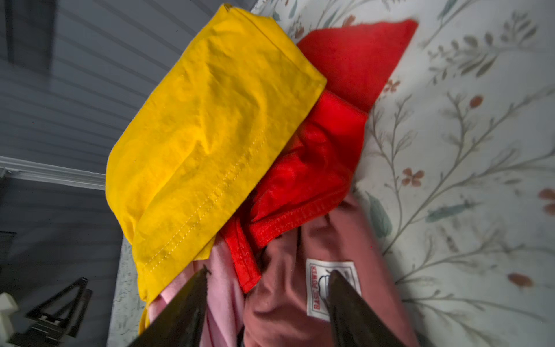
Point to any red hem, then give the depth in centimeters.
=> (240, 258), 15 cm
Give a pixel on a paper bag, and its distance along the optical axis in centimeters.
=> This photo doesn't show any paper bag.
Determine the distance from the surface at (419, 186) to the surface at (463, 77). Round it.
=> About 7 cm
